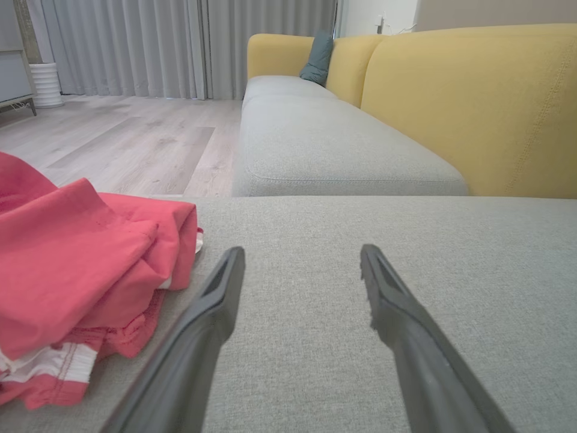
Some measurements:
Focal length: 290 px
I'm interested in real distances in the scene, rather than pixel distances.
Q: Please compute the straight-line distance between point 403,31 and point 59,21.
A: 3.40m.
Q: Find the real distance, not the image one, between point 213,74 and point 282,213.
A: 3.53m.
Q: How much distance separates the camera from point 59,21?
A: 3.03m.
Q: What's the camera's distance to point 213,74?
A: 3.44m.
